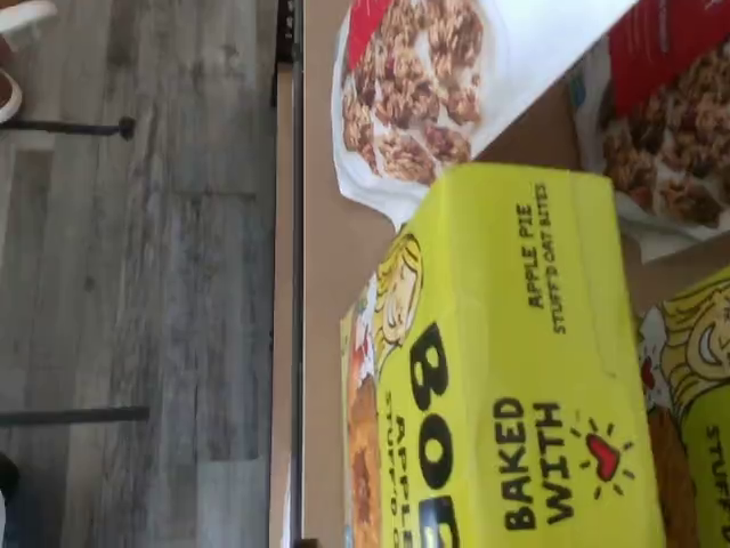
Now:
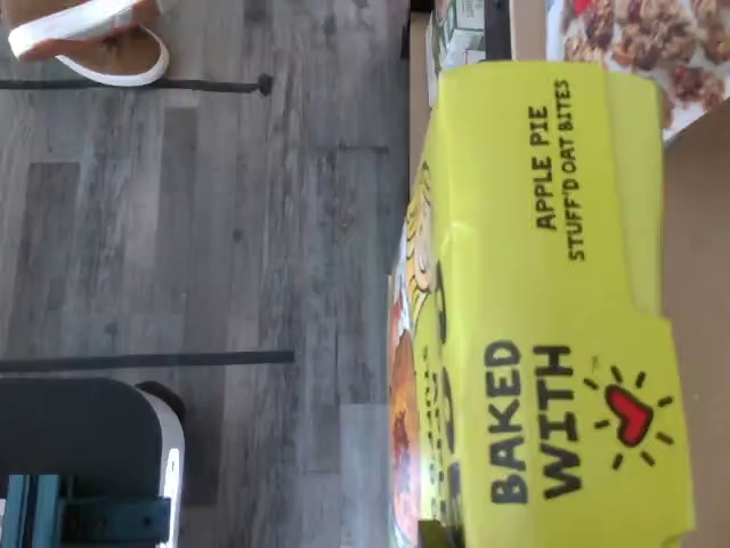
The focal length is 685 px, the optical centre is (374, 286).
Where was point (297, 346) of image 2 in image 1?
[152, 401]
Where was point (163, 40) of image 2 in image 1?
[16, 79]
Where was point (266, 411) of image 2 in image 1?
[115, 473]
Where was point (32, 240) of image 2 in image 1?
out of view
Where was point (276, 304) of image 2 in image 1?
[131, 356]
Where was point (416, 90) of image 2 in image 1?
[283, 138]
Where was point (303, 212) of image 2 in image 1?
[164, 259]
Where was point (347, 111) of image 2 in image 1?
[214, 156]
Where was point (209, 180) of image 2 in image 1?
[61, 225]
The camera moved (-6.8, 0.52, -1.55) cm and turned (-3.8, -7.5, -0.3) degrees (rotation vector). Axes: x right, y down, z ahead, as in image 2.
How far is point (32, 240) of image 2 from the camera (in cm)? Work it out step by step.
In image 1: out of view, so can't triangulate
Depth ≈ 107.5 cm
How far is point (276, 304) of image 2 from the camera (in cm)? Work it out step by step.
In image 1: (131, 356)
Lens distortion: small
Without the rotation = (131, 356) rotated by (3.8, 7.5, 0.3) degrees = (229, 308)
Disparity in x = 229 − 276 = -47 px
Pixels from centre = 229 − 374 = -145 px
Depth = (focal length × move right − pixels from centre × move ahead) ÷ disparity = (685 × (-6.8) − (-145) × (-1.55)) ÷ (-47) = (-4658 − 224.75) ÷ (-47) = -4882.75 ÷ (-47) = 103.9 cm
